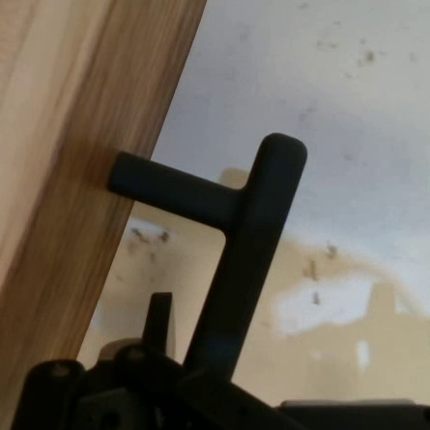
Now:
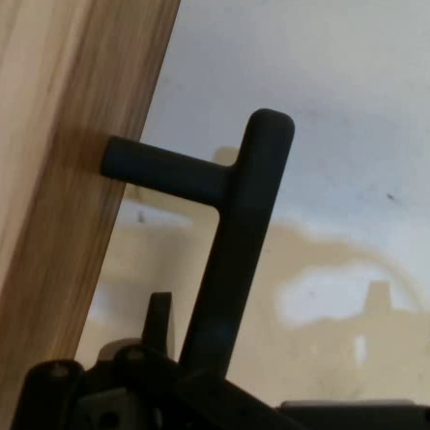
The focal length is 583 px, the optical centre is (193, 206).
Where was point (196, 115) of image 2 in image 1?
[381, 193]
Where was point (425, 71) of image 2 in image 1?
out of view
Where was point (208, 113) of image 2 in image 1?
[394, 192]
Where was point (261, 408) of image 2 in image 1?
on the gripper
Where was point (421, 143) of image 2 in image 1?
out of view
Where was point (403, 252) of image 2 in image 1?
out of view
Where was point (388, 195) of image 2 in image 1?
out of view
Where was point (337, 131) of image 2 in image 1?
out of view
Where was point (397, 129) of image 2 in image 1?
out of view
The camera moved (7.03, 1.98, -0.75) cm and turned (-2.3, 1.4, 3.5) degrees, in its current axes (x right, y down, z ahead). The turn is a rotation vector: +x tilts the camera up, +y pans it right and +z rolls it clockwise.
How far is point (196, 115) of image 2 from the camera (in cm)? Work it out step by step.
In image 1: (381, 193)
Lens distortion: small
With the camera's turn undone = (381, 193) rotated by (2.3, -1.4, -3.5) degrees = (364, 159)
Shift in x = 364 - 196 = 168 px
Pixels from centre = 364 - 193 = 171 px
Depth = (focal length * move right - pixels from centre * move ahead) / shift = (583 * 7.03 - 171 * (-0.75)) / 168 = (4098.49 - (-128.25)) / 168 = 4226.74 / 168 = 25.2 cm
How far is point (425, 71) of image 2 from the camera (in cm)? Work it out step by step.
In image 1: out of view, so can't triangulate
Depth ~ 25.0 cm
